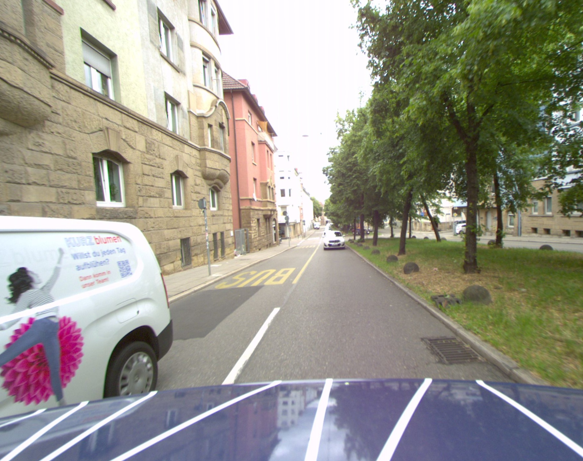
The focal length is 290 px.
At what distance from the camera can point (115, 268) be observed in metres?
3.00

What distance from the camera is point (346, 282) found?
925 centimetres

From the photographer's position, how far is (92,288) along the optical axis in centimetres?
268

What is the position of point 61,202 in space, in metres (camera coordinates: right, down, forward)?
(-5.47, -0.68, 7.94)

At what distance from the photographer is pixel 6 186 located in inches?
266

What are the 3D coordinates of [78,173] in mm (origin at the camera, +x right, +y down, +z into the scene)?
(-5431, -1481, 8497)

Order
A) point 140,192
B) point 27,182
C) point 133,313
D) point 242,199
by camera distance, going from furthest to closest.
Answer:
point 242,199 → point 140,192 → point 27,182 → point 133,313

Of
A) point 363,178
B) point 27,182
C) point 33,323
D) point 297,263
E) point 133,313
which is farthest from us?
point 363,178

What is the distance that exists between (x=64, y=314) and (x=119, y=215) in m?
8.35

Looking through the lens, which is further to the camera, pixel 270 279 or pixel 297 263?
pixel 297 263

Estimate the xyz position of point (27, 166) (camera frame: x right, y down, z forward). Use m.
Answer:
(-5.61, -1.38, 7.21)

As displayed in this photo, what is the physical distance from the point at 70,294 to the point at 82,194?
7.34m

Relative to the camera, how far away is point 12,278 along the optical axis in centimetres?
213

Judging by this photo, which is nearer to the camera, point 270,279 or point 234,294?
point 234,294

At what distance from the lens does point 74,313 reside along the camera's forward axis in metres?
2.45

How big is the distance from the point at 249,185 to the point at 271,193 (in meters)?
6.47

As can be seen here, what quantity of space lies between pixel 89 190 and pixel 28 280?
303 inches

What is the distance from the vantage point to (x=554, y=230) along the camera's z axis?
21.2 m

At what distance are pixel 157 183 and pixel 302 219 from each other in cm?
5678

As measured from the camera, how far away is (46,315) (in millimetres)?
2252

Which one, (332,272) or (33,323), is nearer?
(33,323)

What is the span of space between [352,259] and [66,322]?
14757 mm

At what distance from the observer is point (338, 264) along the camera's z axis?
1441 centimetres
